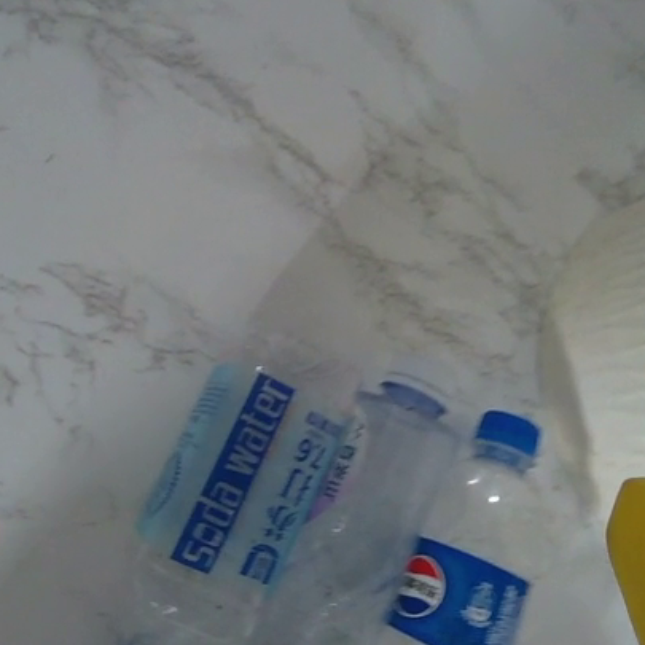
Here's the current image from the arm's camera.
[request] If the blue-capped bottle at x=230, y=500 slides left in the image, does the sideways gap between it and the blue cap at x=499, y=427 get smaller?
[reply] No.
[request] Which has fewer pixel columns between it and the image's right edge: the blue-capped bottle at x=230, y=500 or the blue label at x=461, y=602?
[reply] The blue label.
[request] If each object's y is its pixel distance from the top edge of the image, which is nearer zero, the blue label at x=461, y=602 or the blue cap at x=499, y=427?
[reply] The blue cap.
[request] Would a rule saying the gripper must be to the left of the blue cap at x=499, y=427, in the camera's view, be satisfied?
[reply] Yes.
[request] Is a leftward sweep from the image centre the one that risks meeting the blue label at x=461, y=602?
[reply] No.
